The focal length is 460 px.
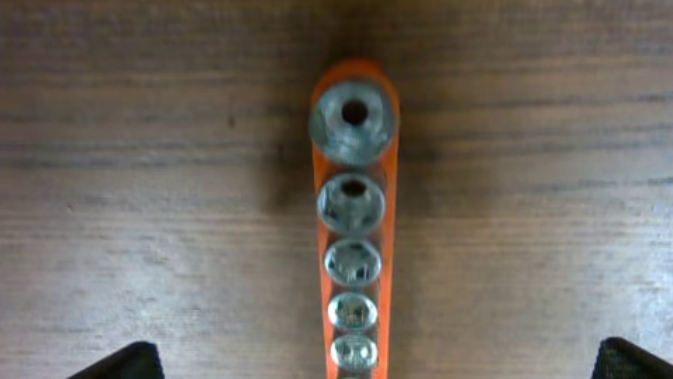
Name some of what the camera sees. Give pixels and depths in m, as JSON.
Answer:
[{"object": "orange socket rail", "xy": [352, 264], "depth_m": 0.097}, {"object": "bench", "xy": [606, 159], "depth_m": 0.102}]

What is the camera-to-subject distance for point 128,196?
12.0cm

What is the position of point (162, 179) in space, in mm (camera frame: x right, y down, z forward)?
(-42, -2, 117)

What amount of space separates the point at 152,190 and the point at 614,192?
11.4cm

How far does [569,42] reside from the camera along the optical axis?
9.3 cm

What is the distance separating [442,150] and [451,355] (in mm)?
65

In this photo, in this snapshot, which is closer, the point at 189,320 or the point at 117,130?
the point at 117,130

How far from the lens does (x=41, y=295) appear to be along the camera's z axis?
0.450 ft

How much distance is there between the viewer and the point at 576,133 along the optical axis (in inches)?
3.96

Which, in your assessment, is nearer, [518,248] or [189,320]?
[518,248]

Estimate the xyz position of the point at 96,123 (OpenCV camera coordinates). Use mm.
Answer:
(-56, -15, 113)

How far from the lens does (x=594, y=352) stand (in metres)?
0.126

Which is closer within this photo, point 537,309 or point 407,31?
point 407,31

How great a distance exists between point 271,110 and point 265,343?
0.231 feet

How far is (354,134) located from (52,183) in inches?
3.27

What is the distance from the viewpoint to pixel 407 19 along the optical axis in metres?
0.095

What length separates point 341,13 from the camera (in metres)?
0.096

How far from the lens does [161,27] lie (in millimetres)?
102
